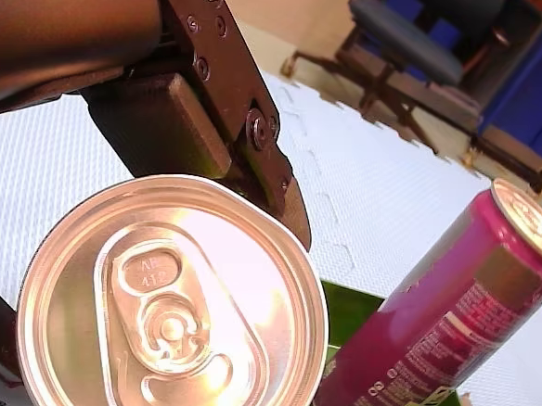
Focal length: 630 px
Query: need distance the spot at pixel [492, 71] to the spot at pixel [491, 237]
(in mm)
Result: I'd say 3242 mm.
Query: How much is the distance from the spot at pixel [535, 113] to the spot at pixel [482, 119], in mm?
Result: 433 mm or so.
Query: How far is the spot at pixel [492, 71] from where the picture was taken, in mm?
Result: It's 3172 mm away.
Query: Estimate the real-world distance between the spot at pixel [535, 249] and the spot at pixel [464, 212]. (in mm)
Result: Around 41 mm, point to point.
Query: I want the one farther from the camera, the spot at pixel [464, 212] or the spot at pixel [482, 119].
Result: I think the spot at pixel [482, 119].
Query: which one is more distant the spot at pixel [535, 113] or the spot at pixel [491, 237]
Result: That's the spot at pixel [535, 113].
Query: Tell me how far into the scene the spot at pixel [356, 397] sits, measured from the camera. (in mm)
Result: The depth is 291 mm.
